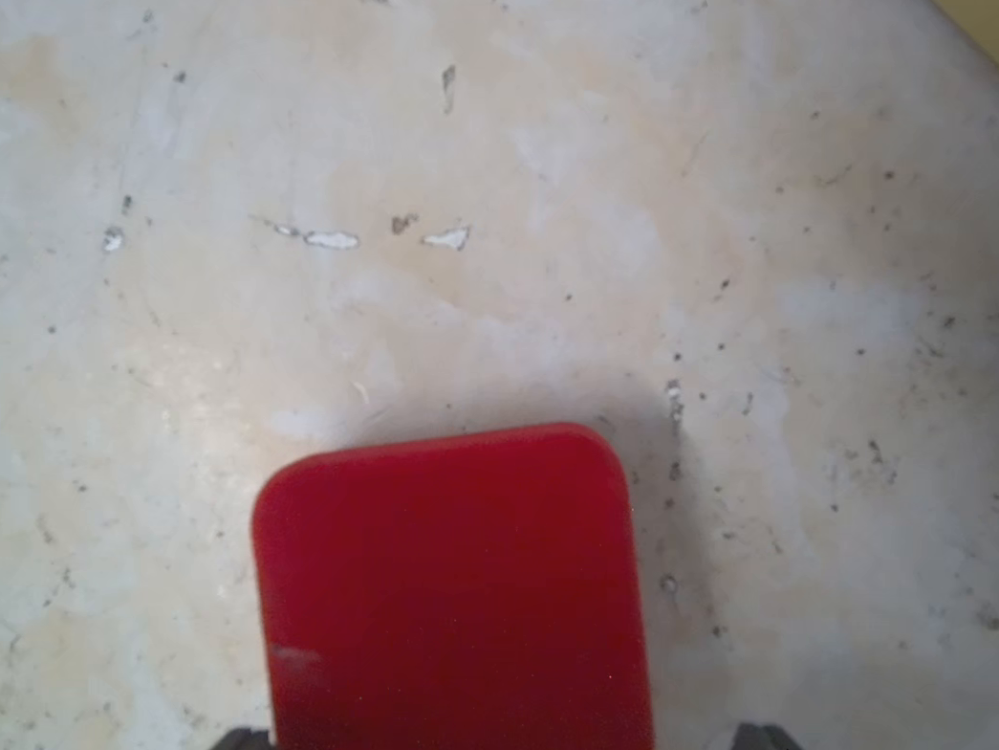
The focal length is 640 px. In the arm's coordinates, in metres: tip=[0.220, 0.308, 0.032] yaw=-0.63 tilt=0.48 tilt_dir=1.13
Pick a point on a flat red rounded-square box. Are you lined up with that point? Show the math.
Flat red rounded-square box: at (452, 626)
Going straight down, the gripper lands at: (509, 734)
Gap right in the image ~ -0.007 m
Gap up in the image ~ 0.017 m
Image right, in the arm's axes = (cos(yaw), sin(yaw)) = (cos(-0.63), sin(-0.63)) = (0.808, -0.589)
Image up, in the arm's axes = (-sin(yaw), cos(yaw)) = (0.589, 0.808)
Move = gap right * image right + gap up * image up = -0.007 * (0.808, -0.589) + 0.017 * (0.589, 0.808) = (0.004, 0.018) m
Target = tip + move = (0.220, 0.308) + (0.004, 0.018) = (0.224, 0.326) m
Length of the move = sqrt(0.004**2 + 0.018**2) = 0.018 m
Lined up (within 0.02 m)? 0.018 < 0.02, so yes
